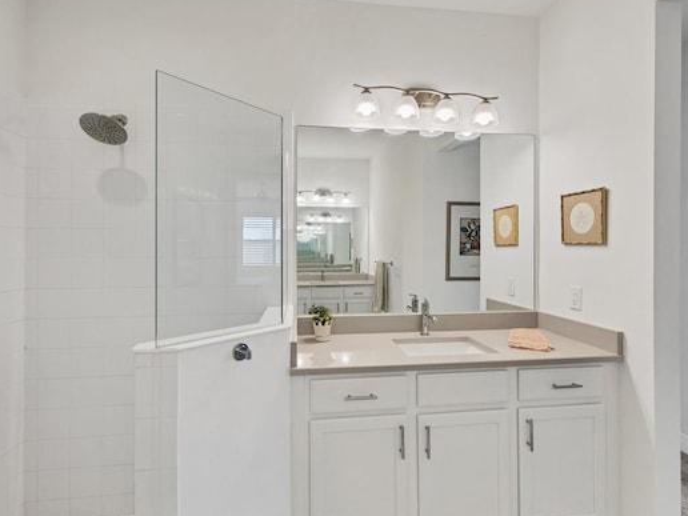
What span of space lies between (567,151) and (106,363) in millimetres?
2682

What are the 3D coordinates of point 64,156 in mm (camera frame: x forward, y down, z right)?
(2060, -516, -1418)

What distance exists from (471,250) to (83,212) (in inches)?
85.6

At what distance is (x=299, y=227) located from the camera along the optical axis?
2346 mm

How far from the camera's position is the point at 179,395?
146cm

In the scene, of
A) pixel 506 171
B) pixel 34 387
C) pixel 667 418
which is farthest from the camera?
pixel 506 171

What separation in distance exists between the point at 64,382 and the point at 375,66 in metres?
2.37

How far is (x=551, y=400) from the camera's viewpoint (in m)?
1.89

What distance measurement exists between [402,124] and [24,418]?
99.4 inches

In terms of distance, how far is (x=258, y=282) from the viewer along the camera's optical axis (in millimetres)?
1815

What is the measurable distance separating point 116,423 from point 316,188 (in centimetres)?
164

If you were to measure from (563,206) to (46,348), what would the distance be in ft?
9.18

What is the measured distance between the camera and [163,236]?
59.5 inches

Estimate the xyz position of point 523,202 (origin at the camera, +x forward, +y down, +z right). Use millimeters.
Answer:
(2493, -339, 1077)

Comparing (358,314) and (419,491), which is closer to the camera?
(419,491)

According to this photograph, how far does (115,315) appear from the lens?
84.1 inches

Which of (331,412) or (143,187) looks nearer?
(331,412)

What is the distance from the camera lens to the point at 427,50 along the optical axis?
2.37 metres

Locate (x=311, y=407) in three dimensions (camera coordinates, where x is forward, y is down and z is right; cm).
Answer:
(176, 63, -14)

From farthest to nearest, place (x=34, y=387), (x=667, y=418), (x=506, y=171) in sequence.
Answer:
(x=506, y=171)
(x=34, y=387)
(x=667, y=418)

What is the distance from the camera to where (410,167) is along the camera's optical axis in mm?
2496

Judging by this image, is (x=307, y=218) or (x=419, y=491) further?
(x=307, y=218)

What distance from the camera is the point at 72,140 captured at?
81.4 inches
